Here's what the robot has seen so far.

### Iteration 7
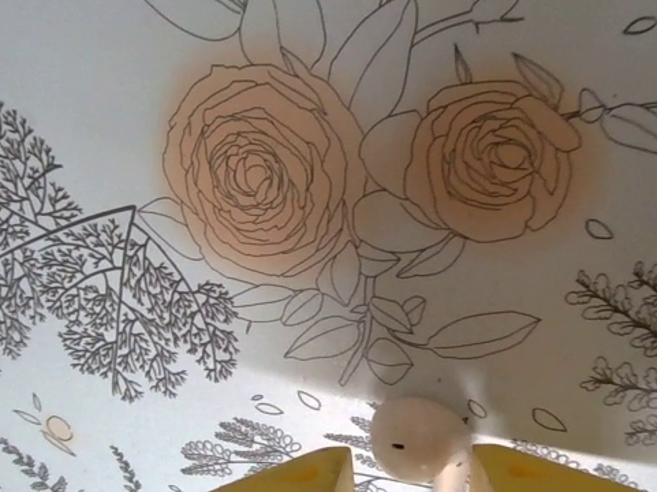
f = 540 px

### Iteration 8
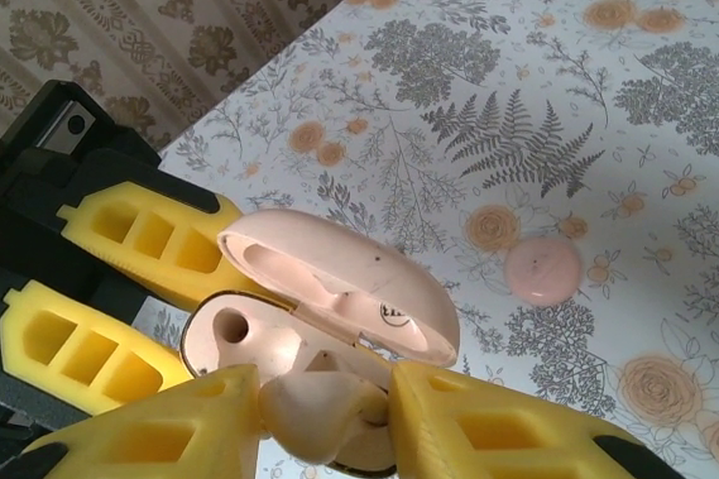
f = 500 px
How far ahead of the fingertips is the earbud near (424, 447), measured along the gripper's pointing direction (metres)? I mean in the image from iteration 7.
0.006 m
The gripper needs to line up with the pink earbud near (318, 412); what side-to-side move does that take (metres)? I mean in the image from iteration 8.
left 0.002 m
